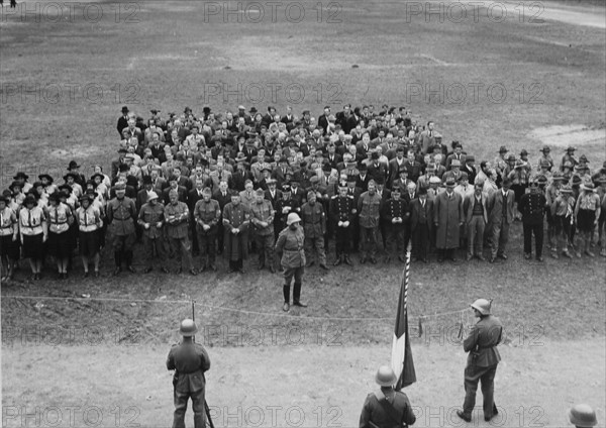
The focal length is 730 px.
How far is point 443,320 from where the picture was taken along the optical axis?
512 inches

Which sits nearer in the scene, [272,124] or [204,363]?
[204,363]

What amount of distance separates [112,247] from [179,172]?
2.18 meters

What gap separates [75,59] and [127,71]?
4.79 meters

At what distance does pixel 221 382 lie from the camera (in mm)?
10914

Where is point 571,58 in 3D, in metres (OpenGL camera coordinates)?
(15.05, 8.76, -40.72)

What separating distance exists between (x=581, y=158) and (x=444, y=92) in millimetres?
15672

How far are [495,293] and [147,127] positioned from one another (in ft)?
38.1

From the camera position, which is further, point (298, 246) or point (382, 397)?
point (298, 246)

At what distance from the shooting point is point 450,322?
12945 mm

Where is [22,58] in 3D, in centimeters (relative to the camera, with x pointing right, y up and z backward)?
(-1553, 865, -4019)

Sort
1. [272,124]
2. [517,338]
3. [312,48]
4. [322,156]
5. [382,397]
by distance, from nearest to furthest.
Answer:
[382,397] < [517,338] < [322,156] < [272,124] < [312,48]

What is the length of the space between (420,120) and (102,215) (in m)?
16.1

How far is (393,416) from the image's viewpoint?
26.5 feet

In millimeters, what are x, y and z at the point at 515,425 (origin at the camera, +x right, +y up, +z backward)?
(2940, -2926, -10031)

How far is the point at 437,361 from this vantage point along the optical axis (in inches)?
453

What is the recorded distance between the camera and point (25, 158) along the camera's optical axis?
22.7 metres

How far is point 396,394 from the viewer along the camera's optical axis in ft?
26.7

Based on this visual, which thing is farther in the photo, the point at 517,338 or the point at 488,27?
the point at 488,27

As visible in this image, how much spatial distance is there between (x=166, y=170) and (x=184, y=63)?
24.6 metres

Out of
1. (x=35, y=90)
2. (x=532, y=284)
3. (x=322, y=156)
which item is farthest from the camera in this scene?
(x=35, y=90)

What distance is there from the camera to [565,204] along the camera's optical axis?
1552 centimetres

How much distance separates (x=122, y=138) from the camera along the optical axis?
2106cm
